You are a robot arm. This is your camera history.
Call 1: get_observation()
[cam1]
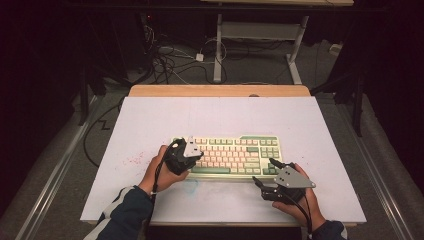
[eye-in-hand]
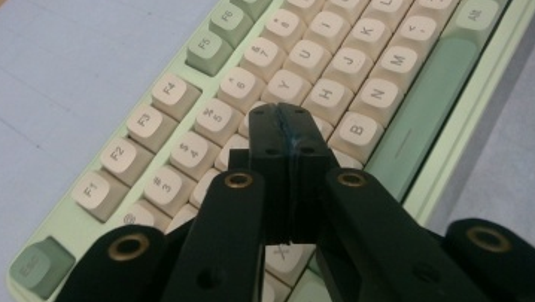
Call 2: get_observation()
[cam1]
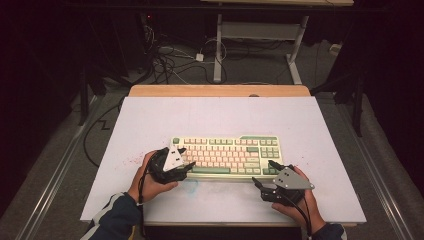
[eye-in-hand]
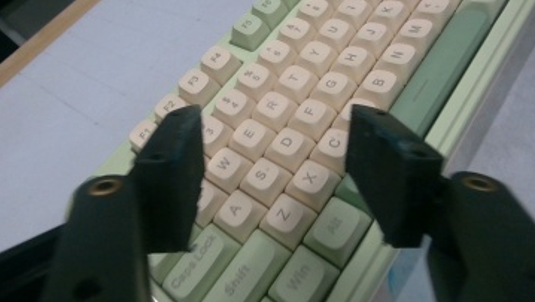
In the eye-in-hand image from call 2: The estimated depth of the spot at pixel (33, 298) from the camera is 6.5 centimeters.
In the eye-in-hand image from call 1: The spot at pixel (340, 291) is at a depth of 7.4 centimeters.
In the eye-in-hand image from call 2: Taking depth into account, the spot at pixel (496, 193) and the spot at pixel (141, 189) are 8.2 centimeters apart.
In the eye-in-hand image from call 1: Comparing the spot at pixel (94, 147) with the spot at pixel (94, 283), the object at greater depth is the spot at pixel (94, 147).
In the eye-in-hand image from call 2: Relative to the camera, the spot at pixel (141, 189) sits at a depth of 7.7 centimeters.
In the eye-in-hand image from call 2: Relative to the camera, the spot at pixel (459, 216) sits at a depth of 6.9 centimeters.
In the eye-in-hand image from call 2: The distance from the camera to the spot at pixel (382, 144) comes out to 8.9 centimeters.
